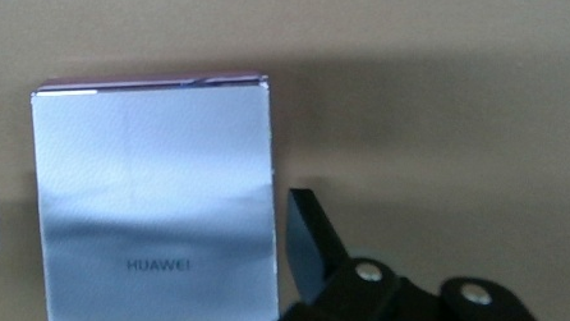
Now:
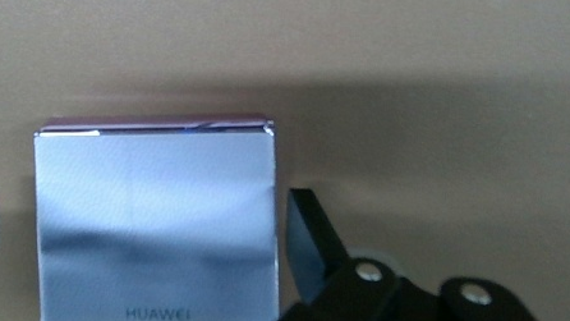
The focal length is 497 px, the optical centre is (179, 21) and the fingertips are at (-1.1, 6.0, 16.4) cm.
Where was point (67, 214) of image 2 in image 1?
[67, 187]
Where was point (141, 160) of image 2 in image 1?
[138, 122]
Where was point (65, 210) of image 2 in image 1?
[66, 182]
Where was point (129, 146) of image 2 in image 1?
[126, 105]
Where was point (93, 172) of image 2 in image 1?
[91, 136]
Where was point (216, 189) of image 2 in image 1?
[214, 156]
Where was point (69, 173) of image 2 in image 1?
[67, 138]
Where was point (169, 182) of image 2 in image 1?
[167, 147]
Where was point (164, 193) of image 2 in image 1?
[163, 161]
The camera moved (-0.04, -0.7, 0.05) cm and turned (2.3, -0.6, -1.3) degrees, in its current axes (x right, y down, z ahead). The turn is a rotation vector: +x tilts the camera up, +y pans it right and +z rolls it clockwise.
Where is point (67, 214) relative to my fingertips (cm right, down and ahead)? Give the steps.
Match in image 1: (67, 187)
Lens distortion: small
Without the rotation = (67, 187) rotated by (-2.3, 0.6, 1.3) degrees = (67, 206)
Shift in y = 206 - 214 = -8 px, too small to triangulate
Depth by eye ~ 15.1 cm
Right of the camera = (x - centre x) * depth / focal length = (67 - 179) * 15.1 / 497 = -3.4 cm
Down from the camera = (y - centre y) * depth / focal length = (214 - 21) * 15.1 / 497 = 5.9 cm
Offset = (right, down, depth) - fingertips = (-3.4, 5.9, 15.1) - (-1.1, 6.0, 16.4) = (-2.3, -0.1, -1.3) cm
Between the fingers? maybe
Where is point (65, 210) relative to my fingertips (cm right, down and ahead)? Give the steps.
Match in image 1: (66, 182)
Lens distortion: small
Without the rotation = (66, 182) rotated by (-2.3, 0.6, 1.3) degrees = (66, 201)
Shift in y = 201 - 210 = -9 px, too small to triangulate
Depth by eye ~ 15.1 cm
Right of the camera = (x - centre x) * depth / focal length = (65 - 179) * 15.1 / 497 = -3.5 cm
Down from the camera = (y - centre y) * depth / focal length = (210 - 21) * 15.1 / 497 = 5.7 cm
Offset = (right, down, depth) - fingertips = (-3.5, 5.7, 15.1) - (-1.1, 6.0, 16.4) = (-2.4, -0.3, -1.3) cm
Between the fingers? maybe
